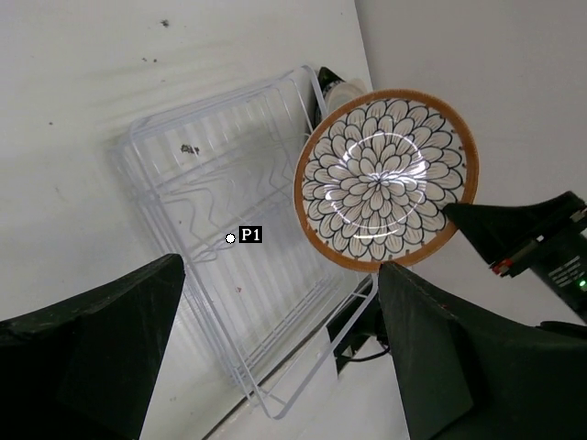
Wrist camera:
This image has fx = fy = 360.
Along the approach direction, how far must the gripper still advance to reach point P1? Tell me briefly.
About 24.6 centimeters along the axis.
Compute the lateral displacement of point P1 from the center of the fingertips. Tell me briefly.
For point P1: 9.1 centimeters left.
